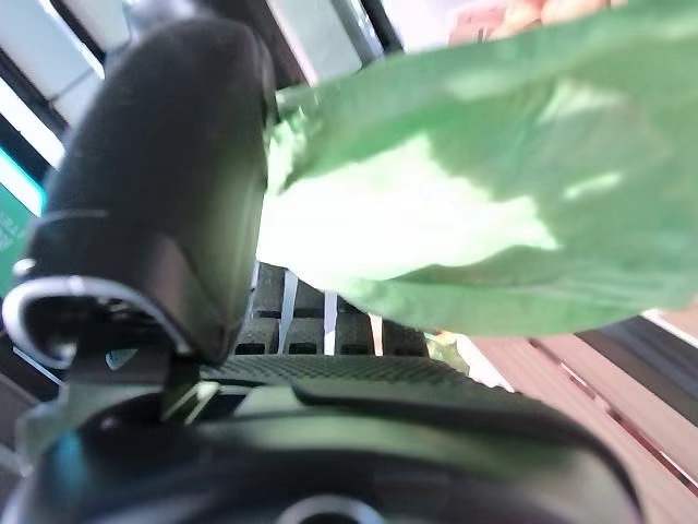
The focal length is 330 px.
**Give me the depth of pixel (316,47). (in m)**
1.89 m

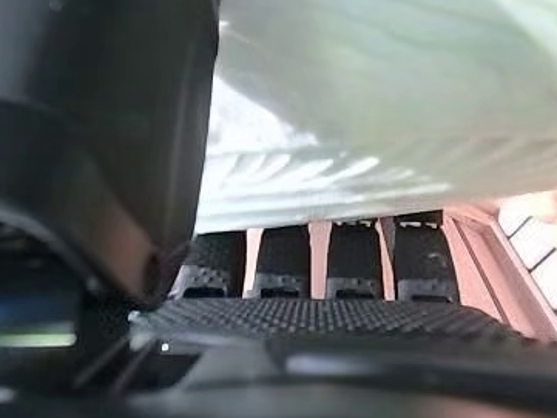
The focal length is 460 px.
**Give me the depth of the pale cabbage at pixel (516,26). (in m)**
0.08 m

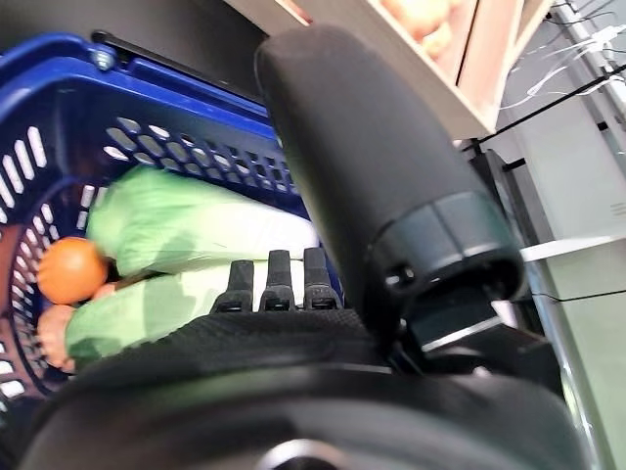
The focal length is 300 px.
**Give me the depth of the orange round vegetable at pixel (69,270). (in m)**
0.35 m

